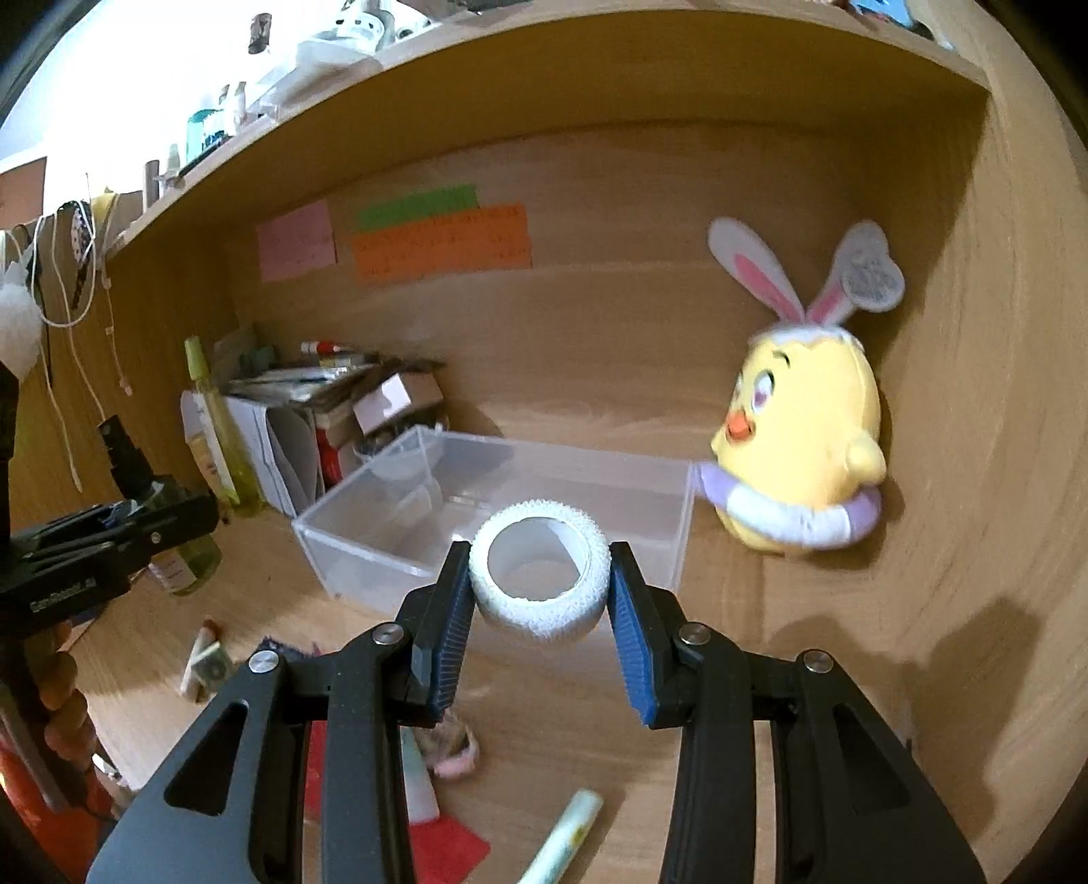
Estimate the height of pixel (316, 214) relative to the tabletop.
~31 cm
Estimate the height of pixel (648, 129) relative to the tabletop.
~34 cm
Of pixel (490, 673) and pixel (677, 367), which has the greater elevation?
Pixel (677, 367)
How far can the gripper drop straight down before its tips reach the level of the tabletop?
~14 cm
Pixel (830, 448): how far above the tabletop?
~11 cm
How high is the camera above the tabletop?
~23 cm
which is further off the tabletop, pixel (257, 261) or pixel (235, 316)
Pixel (257, 261)
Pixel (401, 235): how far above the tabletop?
~26 cm
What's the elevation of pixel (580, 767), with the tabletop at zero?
~0 cm
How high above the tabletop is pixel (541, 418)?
~5 cm
